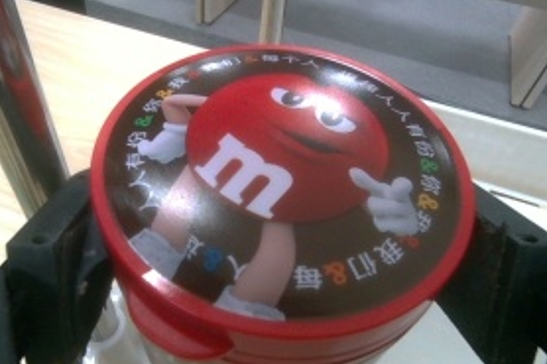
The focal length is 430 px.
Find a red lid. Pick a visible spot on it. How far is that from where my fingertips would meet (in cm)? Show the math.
Where the fingertips would meet: at (257, 186), depth ≈ 11.2 cm
Red lid: at (284, 187), depth ≈ 7.2 cm
Ahead = object depth - fingertip depth = 7.2 - 11.2 = -4.0 cm
Right of the fingertips ≈ 0.1 cm
Down from the fingertips ≈ -0.2 cm
Straight-line distance = sqrt(ahead^2 + right^2 + down^2) = sqrt((-4.0)^2 + 0.1^2 + (-0.2)^2) = 4.0 cm
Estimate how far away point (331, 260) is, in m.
0.064
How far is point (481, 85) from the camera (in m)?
1.415
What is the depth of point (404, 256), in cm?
6.6
